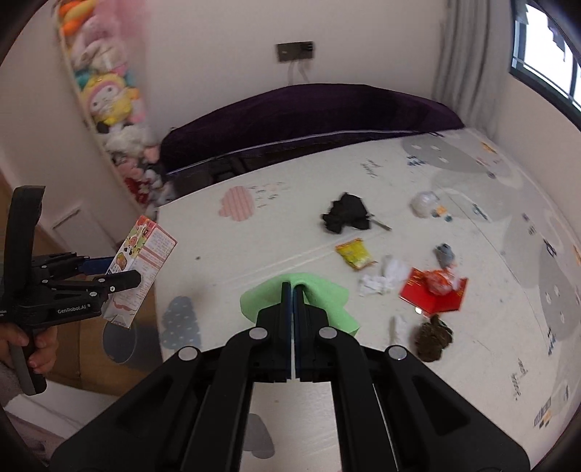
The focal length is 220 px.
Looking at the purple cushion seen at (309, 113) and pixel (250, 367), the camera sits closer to pixel (250, 367).
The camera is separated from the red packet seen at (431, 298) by 40.5 cm.
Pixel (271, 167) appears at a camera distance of 73.3 cm.
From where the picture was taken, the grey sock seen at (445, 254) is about 43.0 cm away.
